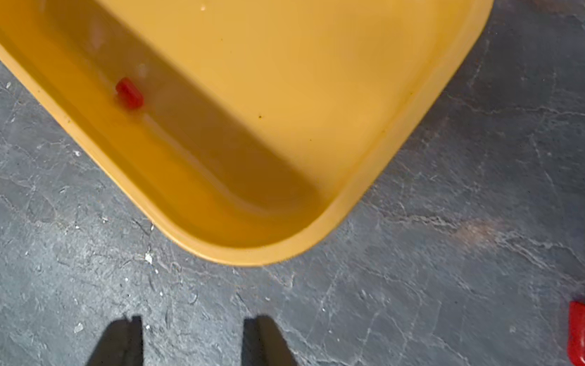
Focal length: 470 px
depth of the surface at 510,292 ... 22.9 cm
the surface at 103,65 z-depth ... 25.9 cm
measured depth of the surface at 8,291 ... 26.7 cm
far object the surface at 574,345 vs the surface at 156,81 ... The surface at 156,81
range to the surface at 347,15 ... 23.8 cm
